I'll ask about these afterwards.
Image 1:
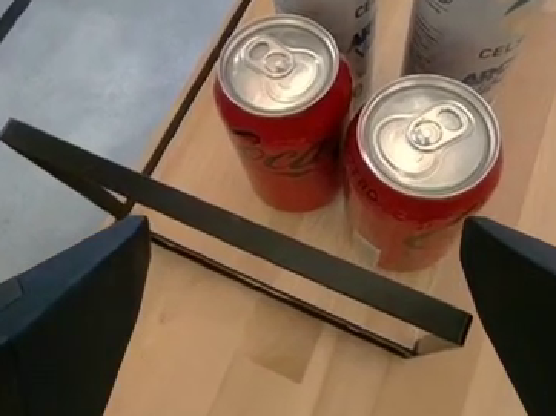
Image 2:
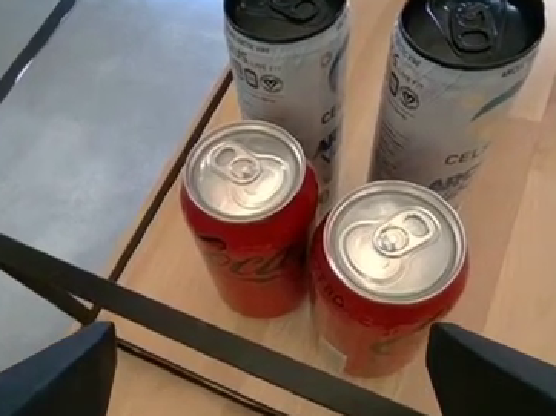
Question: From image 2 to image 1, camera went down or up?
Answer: Down

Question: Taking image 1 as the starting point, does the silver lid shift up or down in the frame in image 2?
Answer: Down

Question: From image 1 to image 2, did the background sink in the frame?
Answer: Yes

